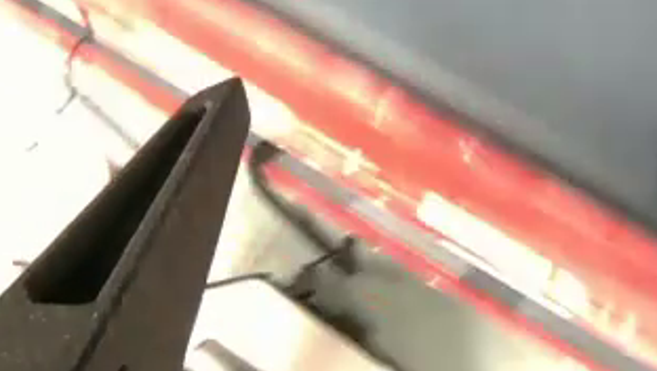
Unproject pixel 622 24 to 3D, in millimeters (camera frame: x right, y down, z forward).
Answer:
(90, -49, 197)

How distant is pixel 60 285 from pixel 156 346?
0.051ft

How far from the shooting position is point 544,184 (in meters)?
0.194

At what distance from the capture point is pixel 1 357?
0.082 m

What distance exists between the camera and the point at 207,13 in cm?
23.2

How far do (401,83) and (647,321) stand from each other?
10.1 cm

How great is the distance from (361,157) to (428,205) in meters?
0.026

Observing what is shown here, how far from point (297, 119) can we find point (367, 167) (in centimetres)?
2.8

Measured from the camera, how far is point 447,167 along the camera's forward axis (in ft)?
0.670

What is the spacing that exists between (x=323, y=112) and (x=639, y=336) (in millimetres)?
119

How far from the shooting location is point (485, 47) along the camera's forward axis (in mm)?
205

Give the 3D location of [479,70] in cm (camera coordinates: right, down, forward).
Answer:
(4.6, -3.4, 20.4)

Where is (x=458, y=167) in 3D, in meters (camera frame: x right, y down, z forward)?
(0.039, -0.005, 0.202)

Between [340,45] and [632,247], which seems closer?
[632,247]

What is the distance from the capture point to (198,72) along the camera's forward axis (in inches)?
9.63

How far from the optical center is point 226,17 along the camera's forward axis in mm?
229

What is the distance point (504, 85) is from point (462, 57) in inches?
0.61

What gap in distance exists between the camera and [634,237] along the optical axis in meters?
0.184

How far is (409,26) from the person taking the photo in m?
0.212
